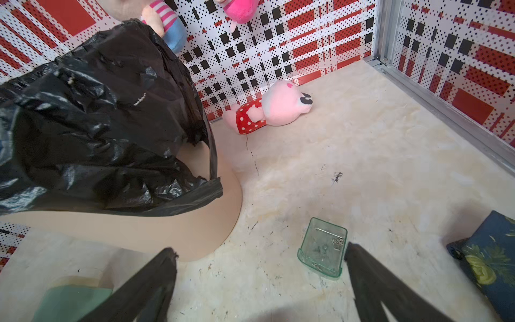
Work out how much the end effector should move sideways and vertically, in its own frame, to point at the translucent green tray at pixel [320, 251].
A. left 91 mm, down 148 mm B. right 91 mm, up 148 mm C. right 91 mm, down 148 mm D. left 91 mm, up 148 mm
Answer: C.
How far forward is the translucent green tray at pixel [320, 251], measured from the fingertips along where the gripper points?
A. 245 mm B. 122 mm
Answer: B.
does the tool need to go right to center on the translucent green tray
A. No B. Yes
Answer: B.
